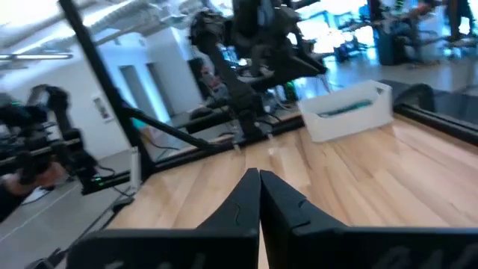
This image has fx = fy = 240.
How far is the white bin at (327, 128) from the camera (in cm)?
50.7
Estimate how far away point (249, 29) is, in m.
0.482
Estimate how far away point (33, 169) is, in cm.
59.2
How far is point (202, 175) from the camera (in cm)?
64.4
